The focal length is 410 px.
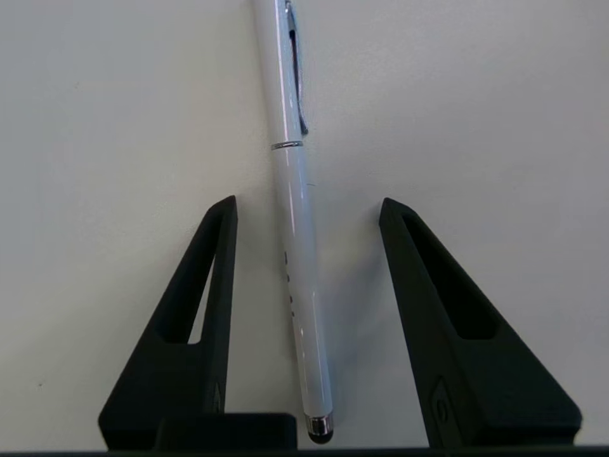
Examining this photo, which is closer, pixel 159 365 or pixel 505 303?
pixel 159 365

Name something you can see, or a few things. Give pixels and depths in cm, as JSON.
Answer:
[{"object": "pen", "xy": [294, 209], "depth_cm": 14.5}]

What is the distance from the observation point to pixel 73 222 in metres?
0.147

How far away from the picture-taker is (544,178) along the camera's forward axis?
0.154 m

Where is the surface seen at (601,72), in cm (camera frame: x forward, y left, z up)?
(15.0, -10.4, 5.5)

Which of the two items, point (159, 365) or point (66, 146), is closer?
point (159, 365)

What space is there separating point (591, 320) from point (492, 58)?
10.6cm

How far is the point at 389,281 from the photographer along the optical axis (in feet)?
0.512

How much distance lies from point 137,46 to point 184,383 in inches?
4.63

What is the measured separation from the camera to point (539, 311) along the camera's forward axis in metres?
0.161

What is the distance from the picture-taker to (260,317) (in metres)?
0.157

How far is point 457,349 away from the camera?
0.087 m

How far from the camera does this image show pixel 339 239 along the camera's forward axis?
0.501 ft

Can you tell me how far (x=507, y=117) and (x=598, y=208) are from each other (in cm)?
4.9

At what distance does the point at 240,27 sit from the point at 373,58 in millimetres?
47

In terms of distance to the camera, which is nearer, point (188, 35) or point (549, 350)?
point (188, 35)

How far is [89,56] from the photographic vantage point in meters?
0.140

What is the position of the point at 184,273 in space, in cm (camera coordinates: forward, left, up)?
(11.0, 3.3, -1.2)
